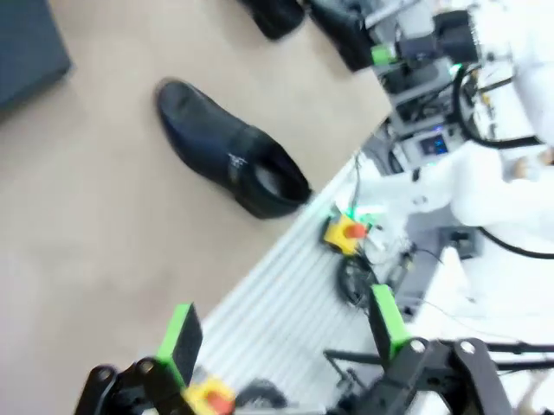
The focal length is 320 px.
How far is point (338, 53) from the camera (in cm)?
72.0
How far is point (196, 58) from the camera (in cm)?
46.5
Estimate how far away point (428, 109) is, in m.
2.542
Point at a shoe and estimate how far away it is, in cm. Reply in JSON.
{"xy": [229, 151], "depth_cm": 40.2}
